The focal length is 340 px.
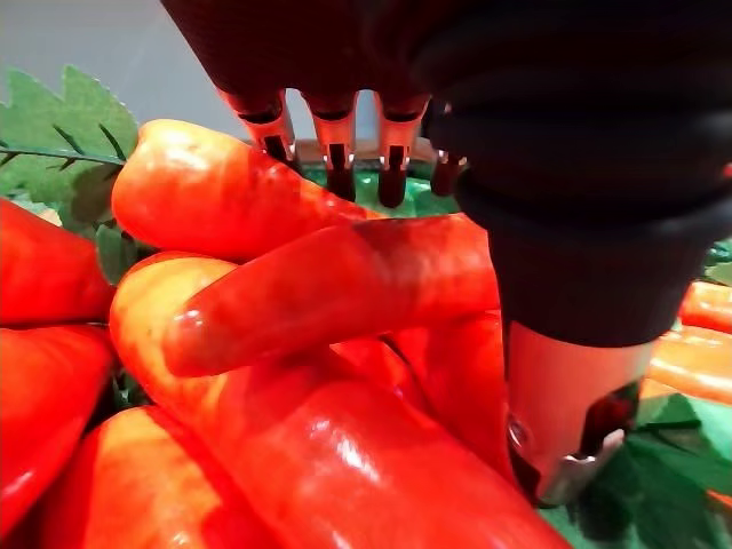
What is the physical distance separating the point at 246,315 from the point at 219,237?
0.049 m

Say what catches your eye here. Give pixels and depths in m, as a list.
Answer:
- carrot (333, 286): 0.078 m
- red pepper (344, 458): 0.065 m

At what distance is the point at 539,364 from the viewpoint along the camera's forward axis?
6.9cm

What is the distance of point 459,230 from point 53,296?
0.401 feet

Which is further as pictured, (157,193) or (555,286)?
(157,193)

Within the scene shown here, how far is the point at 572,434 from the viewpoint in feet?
0.239

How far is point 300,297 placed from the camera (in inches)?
2.99

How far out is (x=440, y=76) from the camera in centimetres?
5.5

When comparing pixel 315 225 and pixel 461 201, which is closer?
pixel 461 201

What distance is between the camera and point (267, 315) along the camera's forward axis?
0.074 meters

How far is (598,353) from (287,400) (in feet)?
0.204

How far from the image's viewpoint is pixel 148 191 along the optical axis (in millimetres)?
104

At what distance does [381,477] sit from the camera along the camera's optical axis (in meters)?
0.061

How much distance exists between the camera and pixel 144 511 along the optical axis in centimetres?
7.2

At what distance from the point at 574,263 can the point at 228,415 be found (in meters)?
0.076

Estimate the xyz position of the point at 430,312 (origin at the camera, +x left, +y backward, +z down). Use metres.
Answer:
(-0.014, -0.089, 0.007)

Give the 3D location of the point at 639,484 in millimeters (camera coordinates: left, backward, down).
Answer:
(-63, -82, 47)
